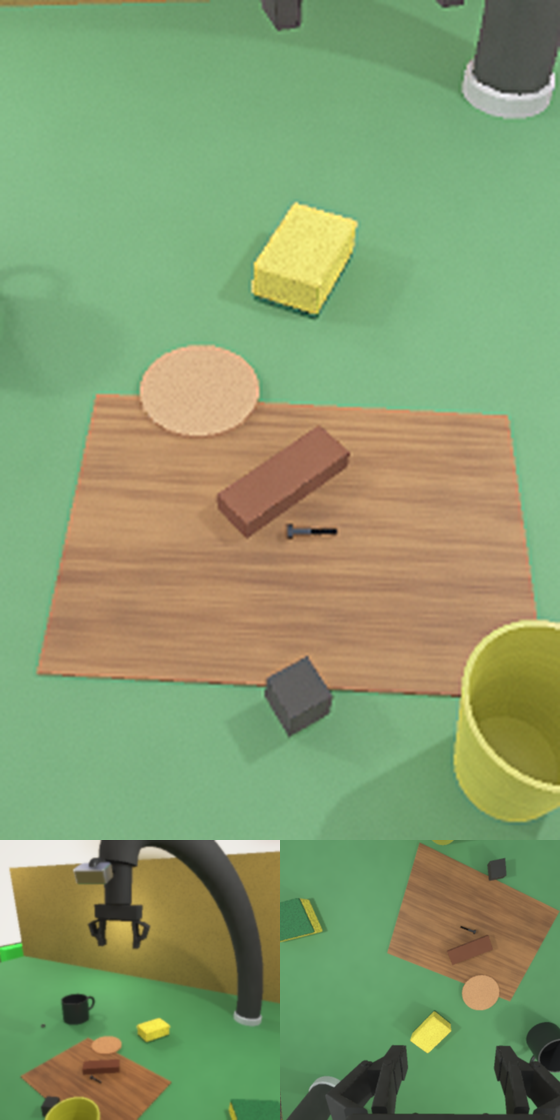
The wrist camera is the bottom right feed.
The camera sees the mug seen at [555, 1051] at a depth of 455 millimeters.
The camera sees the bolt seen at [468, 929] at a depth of 417 millimeters.
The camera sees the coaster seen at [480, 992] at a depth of 453 millimeters.
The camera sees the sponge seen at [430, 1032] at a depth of 464 millimeters.
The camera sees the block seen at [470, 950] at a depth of 417 millimeters.
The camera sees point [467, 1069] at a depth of 526 millimeters.
